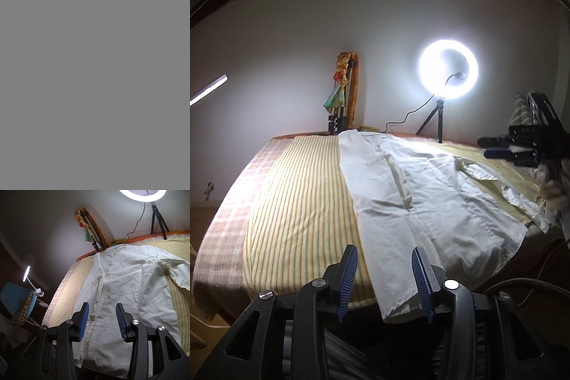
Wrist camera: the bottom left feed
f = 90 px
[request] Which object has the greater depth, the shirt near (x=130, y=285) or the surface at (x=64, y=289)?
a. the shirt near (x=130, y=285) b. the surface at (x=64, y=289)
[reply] b
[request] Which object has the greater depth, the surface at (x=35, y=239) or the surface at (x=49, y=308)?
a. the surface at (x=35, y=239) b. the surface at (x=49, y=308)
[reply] a
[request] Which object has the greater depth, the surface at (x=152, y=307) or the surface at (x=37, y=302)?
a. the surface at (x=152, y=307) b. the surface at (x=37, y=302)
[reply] b
